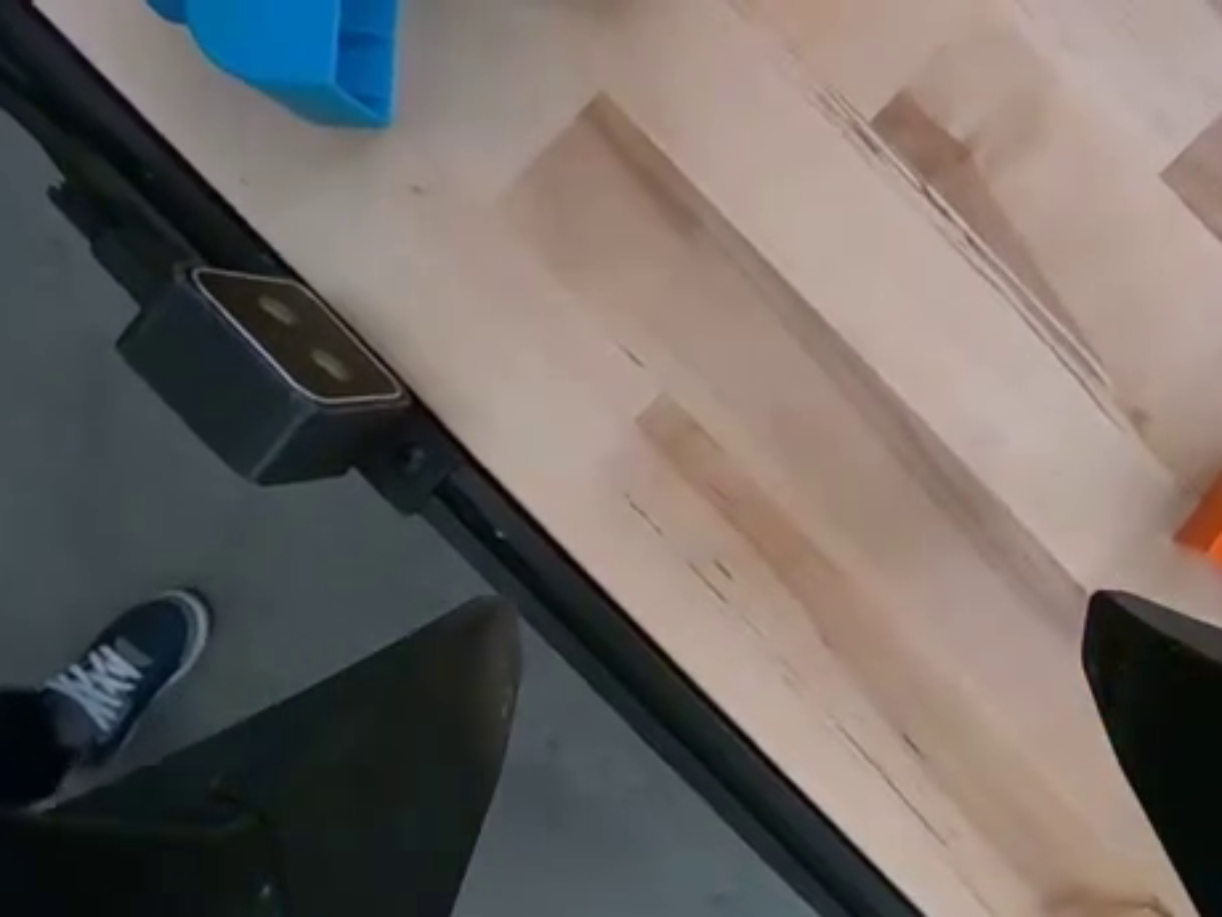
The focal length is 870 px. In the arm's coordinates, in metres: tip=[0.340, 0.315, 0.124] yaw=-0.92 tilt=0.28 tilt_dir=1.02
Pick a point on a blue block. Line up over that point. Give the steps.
Blue block: at (304, 49)
Where the gripper would land: (820, 506)
Offset right in the image ≈ -0.119 m
Offset up in the image ≈ 0.109 m
Image right, in the arm's axes = (cos(yaw), sin(yaw)) = (cos(-0.92), sin(-0.92)) = (0.606, -0.796)
Image up, in the arm's axes = (-sin(yaw), cos(yaw)) = (0.796, 0.606)
Move = offset right × image right + offset up × image up = -0.119 × (0.606, -0.796) + 0.109 × (0.796, 0.606) = (0.015, 0.161) m
New position = tip + move = (0.340, 0.315) + (0.015, 0.161) = (0.355, 0.476) m
Length of the move = √(0.015² + 0.161²) = 0.162 m
Lined up to begin with (within 0.02 m)? 0.162 ≥ 0.02, so no
